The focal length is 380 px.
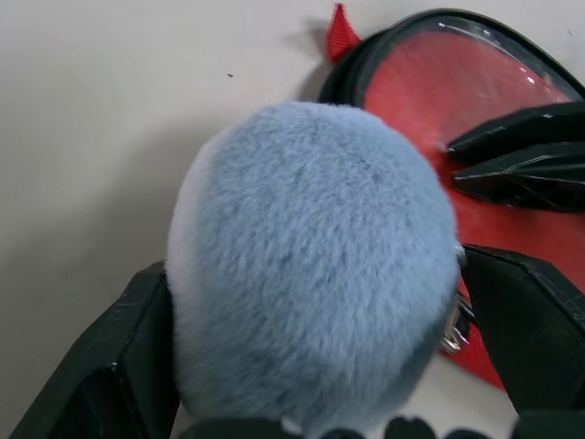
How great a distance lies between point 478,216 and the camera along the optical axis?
150 mm

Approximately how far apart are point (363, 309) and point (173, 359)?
0.038 metres

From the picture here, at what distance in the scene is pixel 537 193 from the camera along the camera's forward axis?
0.140 m

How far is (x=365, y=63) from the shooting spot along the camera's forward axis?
0.153m

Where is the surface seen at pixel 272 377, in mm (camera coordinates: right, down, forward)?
(-3, 27, 64)

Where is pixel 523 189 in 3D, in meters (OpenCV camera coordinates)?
(0.087, -0.011, 0.139)

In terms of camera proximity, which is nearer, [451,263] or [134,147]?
[451,263]

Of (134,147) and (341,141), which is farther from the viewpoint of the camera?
(134,147)

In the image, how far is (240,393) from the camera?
0.215 ft

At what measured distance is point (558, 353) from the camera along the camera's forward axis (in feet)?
0.212

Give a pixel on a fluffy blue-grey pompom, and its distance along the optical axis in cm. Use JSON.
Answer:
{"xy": [313, 265], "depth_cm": 6.4}

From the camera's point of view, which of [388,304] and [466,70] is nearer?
[388,304]

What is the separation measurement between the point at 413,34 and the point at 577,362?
16.1 cm

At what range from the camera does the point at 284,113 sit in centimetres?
7.9

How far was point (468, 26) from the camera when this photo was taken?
0.642 feet

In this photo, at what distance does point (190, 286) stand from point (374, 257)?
1.32 inches

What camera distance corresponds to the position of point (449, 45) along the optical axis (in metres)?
0.187

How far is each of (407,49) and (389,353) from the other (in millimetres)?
151
